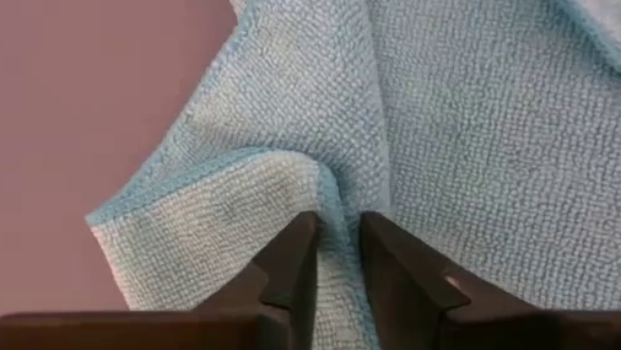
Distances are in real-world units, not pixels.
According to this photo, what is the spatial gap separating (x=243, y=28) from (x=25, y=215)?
0.12m

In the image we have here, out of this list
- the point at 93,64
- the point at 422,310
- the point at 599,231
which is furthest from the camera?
the point at 93,64

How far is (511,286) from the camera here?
0.10 m

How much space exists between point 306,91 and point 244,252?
5.0cm

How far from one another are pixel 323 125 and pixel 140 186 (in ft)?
0.21

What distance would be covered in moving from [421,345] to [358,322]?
0.144 feet

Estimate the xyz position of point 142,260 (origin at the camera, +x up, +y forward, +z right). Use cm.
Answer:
(-2.7, 12.4, -5.3)

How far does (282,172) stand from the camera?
11.1cm

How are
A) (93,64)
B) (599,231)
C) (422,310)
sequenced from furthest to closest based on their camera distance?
(93,64)
(599,231)
(422,310)

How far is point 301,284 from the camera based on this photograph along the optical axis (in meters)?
0.07

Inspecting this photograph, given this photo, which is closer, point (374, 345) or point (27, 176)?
point (374, 345)

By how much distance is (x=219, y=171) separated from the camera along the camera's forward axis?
0.12 meters

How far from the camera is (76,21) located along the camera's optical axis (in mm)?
145

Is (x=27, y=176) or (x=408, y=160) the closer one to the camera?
(x=408, y=160)

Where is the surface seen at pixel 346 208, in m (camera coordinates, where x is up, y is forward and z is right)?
(-0.009, 0.111, 0.010)

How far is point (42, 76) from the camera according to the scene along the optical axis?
14.9 centimetres

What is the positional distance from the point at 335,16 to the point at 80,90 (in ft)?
0.33

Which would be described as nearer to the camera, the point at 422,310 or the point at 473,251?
the point at 422,310

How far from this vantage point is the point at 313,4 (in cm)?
11.1

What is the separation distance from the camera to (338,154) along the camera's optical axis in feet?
0.36

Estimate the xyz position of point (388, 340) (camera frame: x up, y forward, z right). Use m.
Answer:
(-0.034, 0.083, 0.016)

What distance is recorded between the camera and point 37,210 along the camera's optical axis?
0.15 metres

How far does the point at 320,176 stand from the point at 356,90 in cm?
2.6
